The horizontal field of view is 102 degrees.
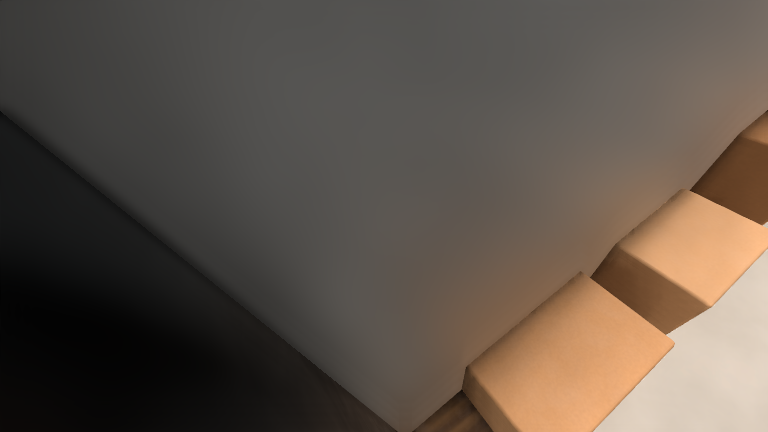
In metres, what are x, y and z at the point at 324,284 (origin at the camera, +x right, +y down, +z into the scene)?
(-0.040, 0.046, 0.210)

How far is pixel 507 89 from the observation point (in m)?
0.194

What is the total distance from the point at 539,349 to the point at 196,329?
32.27 inches

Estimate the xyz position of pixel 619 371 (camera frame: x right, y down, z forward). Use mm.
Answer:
(525, 347, 693)

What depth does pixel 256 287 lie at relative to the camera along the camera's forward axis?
17.5 cm

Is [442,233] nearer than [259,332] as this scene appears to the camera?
No

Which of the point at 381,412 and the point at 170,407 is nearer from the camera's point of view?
the point at 170,407

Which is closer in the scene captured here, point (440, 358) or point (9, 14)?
point (9, 14)

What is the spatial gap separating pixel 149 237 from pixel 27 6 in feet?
0.242

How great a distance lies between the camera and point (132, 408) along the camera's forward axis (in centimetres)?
6.6

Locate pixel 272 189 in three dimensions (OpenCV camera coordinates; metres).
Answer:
(-0.051, -0.012, 0.142)

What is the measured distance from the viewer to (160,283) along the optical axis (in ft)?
0.350

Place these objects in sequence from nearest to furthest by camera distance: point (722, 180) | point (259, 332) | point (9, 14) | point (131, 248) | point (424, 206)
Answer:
1. point (9, 14)
2. point (131, 248)
3. point (259, 332)
4. point (424, 206)
5. point (722, 180)

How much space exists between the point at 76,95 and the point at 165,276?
0.062 metres

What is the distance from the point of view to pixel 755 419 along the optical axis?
2.800 ft

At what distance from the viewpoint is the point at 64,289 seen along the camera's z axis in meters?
0.067

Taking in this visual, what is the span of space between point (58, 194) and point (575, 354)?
2.950 ft

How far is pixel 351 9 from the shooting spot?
11.4cm

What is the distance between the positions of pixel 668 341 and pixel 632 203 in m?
0.338

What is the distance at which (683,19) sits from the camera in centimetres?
27.2

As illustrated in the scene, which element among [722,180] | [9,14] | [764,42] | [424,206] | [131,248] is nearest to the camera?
[9,14]

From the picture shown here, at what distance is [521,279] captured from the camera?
1.716 feet

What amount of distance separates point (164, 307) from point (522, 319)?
2.776ft
